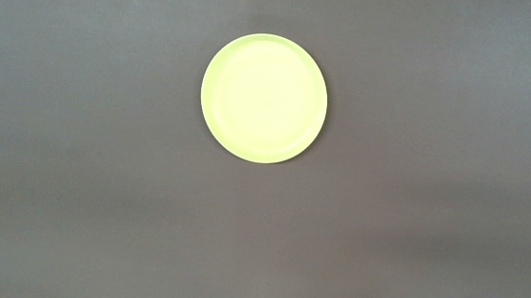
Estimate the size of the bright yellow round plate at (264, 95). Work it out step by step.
Real span: about 18.6 cm
Opposite edges: (264, 33), (264, 162)
Span in pixels = 162 - 33 = 129 px
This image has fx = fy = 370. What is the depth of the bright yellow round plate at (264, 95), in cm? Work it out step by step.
Depth = focal length * real span / span in pixels = 370 * 18.6 / 129 = 53.3 cm
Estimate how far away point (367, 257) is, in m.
0.627
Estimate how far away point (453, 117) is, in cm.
55.7
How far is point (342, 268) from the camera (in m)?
0.635
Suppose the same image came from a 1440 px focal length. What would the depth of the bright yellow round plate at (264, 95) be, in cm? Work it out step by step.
Depth = focal length * real span / span in pixels = 1440 * 18.6 / 129 = 207.6 cm
